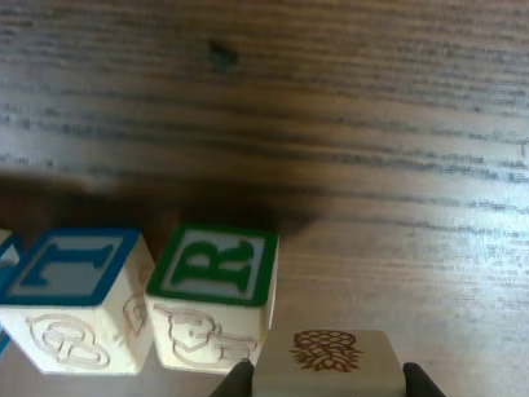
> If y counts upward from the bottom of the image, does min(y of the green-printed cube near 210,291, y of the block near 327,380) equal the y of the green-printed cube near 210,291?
no
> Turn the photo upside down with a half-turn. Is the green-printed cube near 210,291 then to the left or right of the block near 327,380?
right
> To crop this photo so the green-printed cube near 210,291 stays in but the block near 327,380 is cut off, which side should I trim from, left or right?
right
